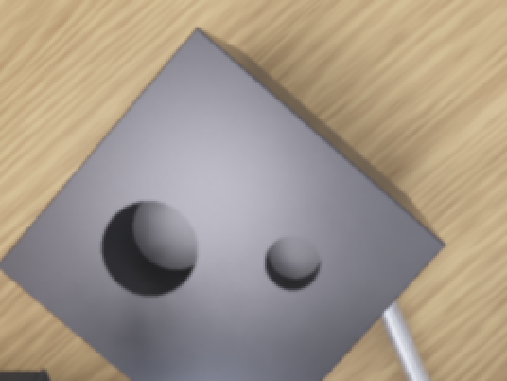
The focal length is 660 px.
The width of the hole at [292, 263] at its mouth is 1.2 cm.
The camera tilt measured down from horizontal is 80 deg.
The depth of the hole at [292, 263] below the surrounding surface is 1.0 cm.
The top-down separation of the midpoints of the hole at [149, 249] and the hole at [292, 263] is 3.1 cm.
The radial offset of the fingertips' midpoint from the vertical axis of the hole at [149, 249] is 4.1 cm.
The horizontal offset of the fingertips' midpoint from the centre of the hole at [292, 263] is 1.6 cm.
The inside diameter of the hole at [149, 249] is 2.1 cm.
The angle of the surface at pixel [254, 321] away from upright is 90 deg.
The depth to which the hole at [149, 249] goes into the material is 2.4 cm.
